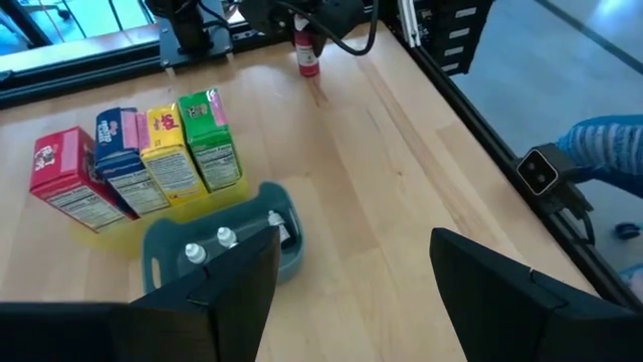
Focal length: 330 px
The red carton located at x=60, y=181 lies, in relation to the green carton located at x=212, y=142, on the left side of it in the image.
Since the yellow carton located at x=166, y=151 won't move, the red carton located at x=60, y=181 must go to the right in the image to meet it.
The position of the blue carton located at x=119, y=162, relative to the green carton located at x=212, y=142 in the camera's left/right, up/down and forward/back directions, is 81 mm to the left, 21 mm down and 18 mm back.
